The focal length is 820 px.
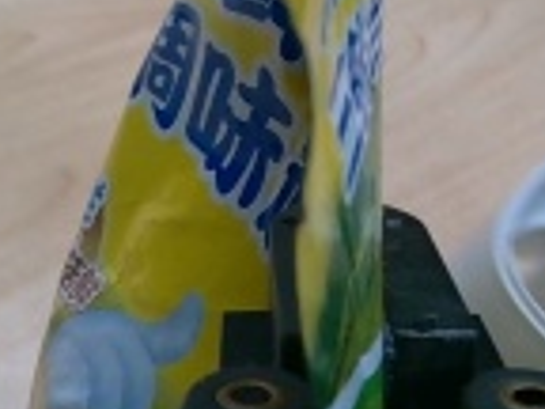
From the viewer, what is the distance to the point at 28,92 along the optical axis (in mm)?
293

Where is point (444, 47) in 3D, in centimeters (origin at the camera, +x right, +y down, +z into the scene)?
(8.6, -7.8, 41.7)

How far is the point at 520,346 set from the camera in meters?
0.170

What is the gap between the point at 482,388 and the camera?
2.99 inches

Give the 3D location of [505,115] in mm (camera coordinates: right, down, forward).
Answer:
(112, -42, 400)

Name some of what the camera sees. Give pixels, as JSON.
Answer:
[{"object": "pouch", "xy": [247, 104]}]

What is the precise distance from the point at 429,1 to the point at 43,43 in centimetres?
21.4

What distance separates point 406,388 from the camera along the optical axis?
0.080m

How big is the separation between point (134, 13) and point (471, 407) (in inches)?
11.59

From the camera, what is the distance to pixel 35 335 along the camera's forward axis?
0.774 ft

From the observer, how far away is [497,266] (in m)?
0.172

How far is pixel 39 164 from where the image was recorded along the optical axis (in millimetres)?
275

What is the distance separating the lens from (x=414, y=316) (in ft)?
0.273
